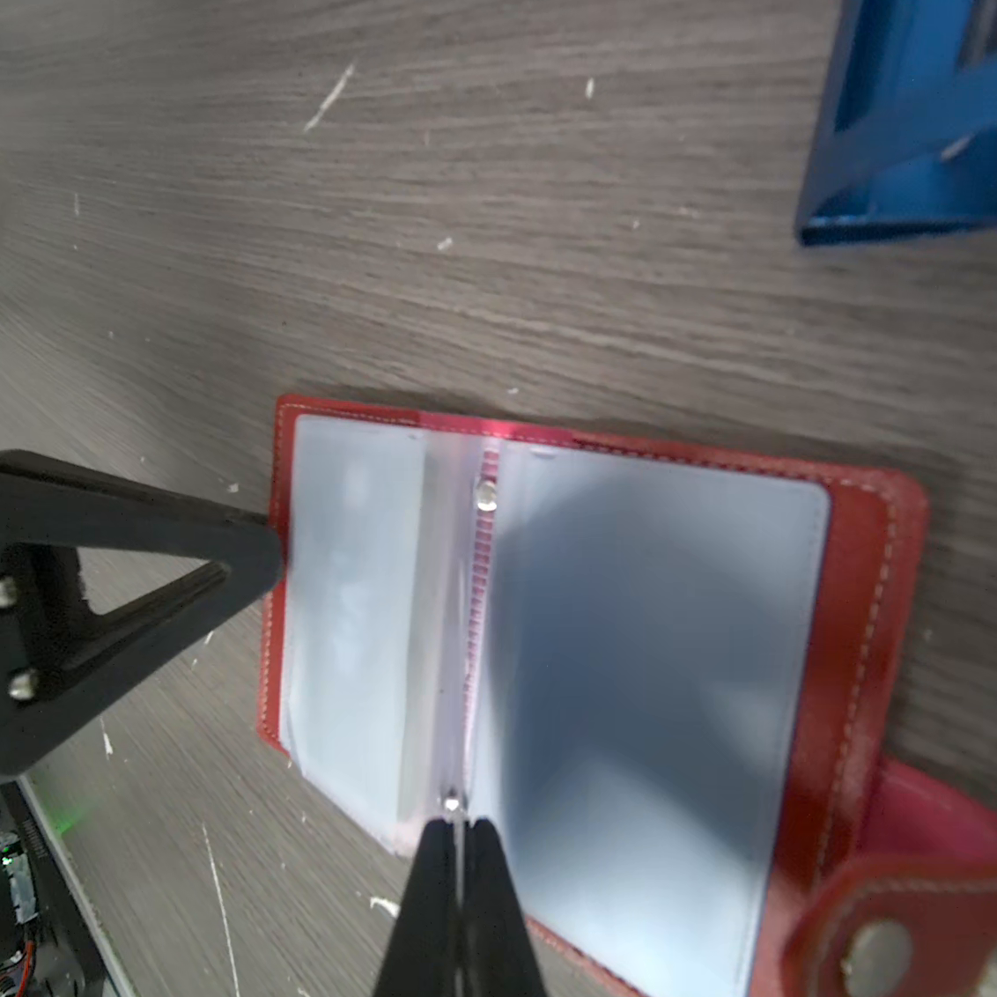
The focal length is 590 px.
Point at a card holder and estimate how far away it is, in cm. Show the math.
Pixel: (583, 631)
Opposite edges: (607, 982), (678, 444)
Span in the image = √((678 - 607)² + (982 - 444)²) = 543 px
Physical span ≈ 9.8 cm
Depth = focal length × physical span / span in the image = 590 × 9.8 / 543 = 10.6 cm
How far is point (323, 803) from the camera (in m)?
0.19
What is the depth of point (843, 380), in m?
0.09
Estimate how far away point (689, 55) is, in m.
0.10
